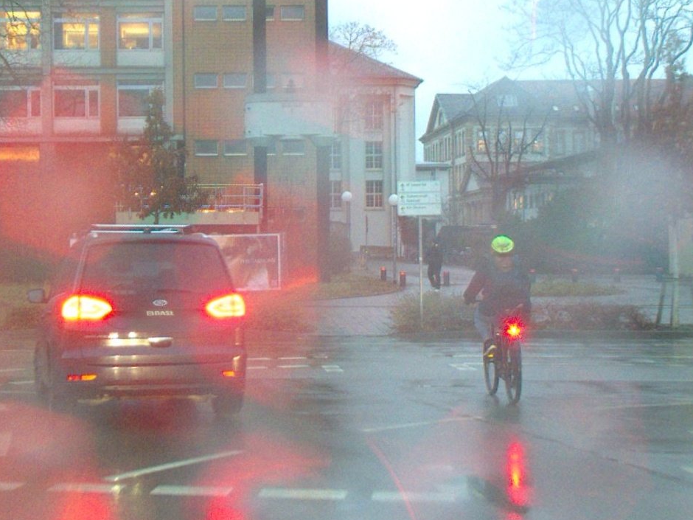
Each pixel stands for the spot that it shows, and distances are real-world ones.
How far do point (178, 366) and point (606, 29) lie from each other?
52259 millimetres

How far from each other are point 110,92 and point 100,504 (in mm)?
57983

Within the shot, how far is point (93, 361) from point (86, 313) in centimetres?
40

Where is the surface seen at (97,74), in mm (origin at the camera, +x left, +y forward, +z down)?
(13930, 65813, -9930)

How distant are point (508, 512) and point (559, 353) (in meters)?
1.61

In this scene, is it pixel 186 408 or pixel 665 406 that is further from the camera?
pixel 665 406

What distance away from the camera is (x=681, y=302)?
89.1 ft

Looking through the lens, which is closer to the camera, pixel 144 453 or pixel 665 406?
pixel 144 453

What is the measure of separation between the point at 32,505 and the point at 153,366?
1508mm

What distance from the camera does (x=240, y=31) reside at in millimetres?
66403

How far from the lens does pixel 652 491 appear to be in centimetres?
746

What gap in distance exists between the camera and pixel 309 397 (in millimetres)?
10476

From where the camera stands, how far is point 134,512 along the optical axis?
10085mm

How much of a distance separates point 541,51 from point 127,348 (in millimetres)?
50575

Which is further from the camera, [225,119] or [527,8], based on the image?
[225,119]

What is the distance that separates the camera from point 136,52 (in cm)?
6611

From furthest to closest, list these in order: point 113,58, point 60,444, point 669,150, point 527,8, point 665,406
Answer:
1. point 113,58
2. point 527,8
3. point 669,150
4. point 665,406
5. point 60,444

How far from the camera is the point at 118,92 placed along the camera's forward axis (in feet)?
217

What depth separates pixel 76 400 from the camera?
33.1 feet

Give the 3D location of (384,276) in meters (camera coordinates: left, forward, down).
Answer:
(-1.53, 49.40, 0.63)

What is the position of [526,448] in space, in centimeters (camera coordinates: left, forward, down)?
(-181, 1229, 182)

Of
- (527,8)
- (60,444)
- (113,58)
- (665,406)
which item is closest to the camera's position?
(60,444)

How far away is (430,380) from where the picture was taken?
40.3 ft
